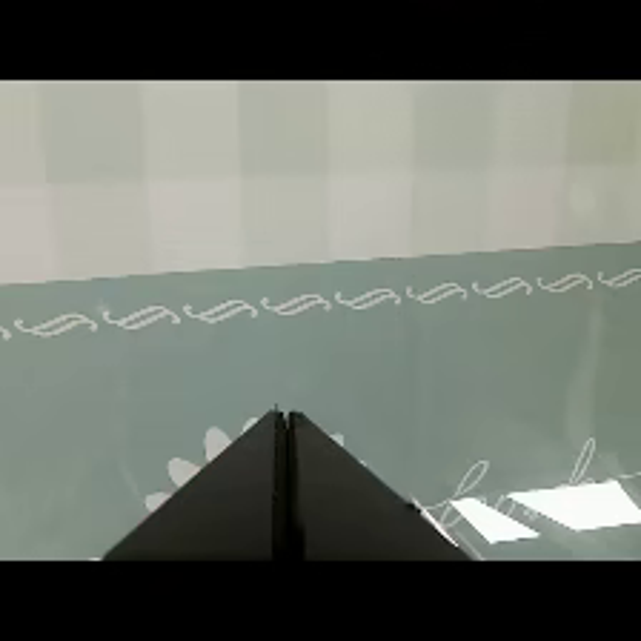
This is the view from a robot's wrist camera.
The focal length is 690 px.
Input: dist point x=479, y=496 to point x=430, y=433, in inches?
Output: 2.0 in
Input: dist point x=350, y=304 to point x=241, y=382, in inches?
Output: 2.5 in
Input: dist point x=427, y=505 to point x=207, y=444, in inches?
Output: 4.9 in
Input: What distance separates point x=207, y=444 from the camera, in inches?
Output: 12.7 in
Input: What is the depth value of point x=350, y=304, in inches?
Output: 12.8 in
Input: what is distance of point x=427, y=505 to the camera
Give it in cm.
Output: 36.2 cm
